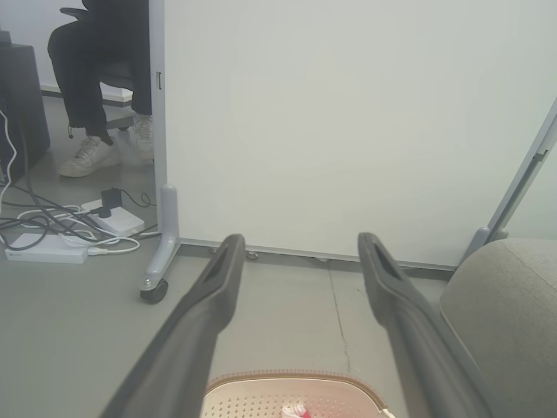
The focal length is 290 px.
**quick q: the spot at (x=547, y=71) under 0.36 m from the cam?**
no

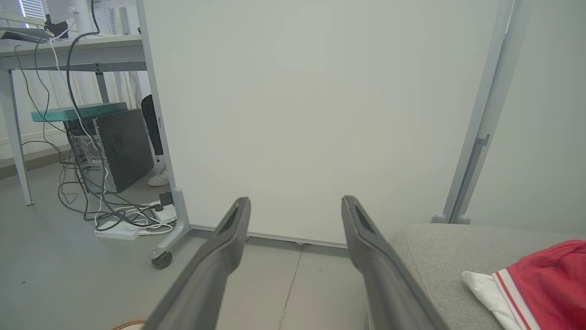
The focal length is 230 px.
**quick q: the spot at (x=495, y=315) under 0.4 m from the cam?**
yes

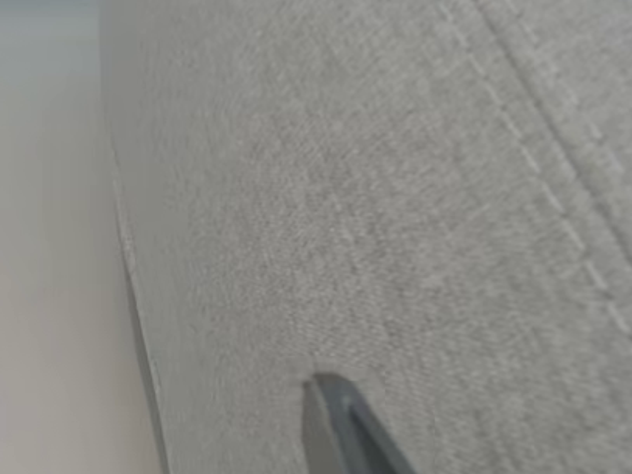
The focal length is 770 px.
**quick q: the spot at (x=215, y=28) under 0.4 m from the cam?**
yes

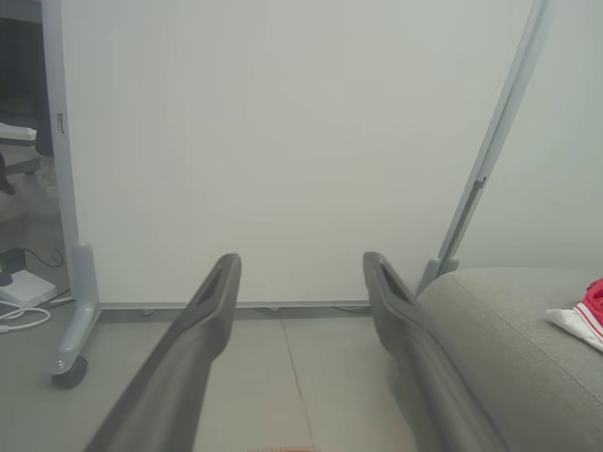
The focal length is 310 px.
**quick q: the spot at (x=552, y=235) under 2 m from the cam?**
yes

